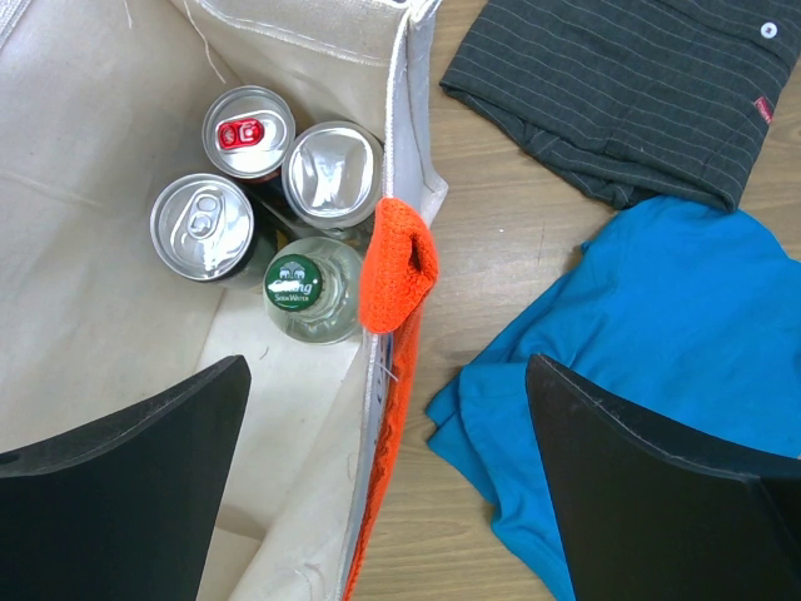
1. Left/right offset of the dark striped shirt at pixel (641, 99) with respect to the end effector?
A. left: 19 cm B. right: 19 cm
B.
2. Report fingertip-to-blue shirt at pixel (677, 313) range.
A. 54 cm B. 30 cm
B.
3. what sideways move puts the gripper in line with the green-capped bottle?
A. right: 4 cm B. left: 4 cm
B.
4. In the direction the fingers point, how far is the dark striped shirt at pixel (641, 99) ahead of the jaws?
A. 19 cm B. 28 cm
B.
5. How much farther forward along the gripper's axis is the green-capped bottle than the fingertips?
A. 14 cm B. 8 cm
B.
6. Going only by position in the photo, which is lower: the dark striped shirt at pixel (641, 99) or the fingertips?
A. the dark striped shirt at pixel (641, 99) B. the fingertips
B.
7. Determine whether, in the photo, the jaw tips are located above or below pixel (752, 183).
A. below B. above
A.
